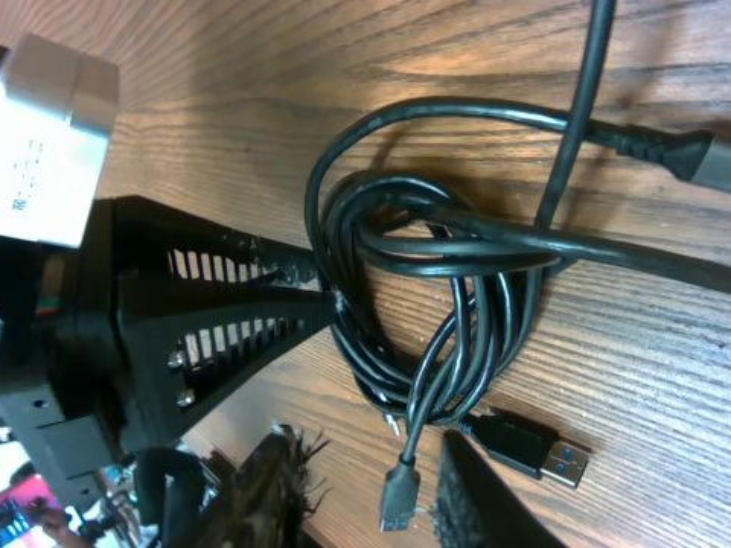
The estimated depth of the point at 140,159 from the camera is 37.2 cm.
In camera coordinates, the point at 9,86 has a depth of 11.1 cm.
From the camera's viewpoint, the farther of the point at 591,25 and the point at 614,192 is the point at 614,192.
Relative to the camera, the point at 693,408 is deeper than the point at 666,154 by 2.7 cm.
